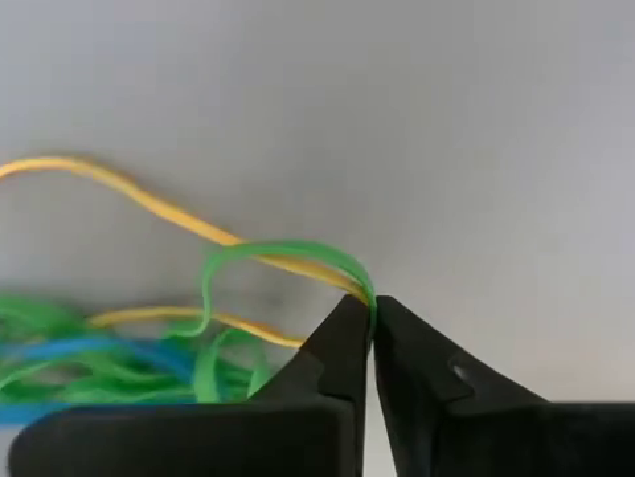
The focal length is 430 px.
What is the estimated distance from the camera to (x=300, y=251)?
0.382 ft

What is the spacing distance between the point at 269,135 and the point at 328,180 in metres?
0.019

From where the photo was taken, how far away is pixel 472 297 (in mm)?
134

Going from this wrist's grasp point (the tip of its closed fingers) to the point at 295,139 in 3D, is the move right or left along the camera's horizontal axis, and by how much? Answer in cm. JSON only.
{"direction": "left", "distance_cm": 1.8}

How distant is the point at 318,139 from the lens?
103 millimetres

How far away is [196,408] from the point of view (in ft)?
0.118

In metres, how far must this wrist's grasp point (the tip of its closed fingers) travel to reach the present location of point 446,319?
0.041

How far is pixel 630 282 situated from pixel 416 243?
0.260 ft

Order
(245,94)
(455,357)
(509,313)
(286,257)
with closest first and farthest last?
(455,357), (245,94), (286,257), (509,313)

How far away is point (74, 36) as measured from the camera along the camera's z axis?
0.087 metres

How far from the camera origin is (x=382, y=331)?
0.285ft

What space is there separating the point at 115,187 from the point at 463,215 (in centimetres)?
9.0

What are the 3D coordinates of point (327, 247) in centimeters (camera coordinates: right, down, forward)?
(0.3, 0.2, 11.8)

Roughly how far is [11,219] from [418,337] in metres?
0.100

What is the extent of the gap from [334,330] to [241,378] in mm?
63

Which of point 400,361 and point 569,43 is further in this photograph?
point 569,43

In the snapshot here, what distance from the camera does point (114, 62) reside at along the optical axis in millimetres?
90

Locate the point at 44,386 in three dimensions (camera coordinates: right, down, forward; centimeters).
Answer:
(-8.1, 4.4, 12.7)

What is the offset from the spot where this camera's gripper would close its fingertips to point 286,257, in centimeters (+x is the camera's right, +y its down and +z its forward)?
(-2.2, -1.5, 0.9)

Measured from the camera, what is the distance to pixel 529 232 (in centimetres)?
12.4

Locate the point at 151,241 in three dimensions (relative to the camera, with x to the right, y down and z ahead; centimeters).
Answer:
(-4.3, 0.1, 11.2)

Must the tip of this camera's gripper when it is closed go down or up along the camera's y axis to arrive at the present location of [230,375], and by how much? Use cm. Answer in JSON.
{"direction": "down", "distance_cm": 2.2}

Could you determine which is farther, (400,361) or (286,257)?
(286,257)

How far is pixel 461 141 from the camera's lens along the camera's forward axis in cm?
10.7

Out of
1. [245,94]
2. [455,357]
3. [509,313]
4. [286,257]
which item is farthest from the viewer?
[509,313]

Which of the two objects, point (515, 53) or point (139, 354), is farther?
point (139, 354)

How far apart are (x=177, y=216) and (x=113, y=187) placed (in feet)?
0.053
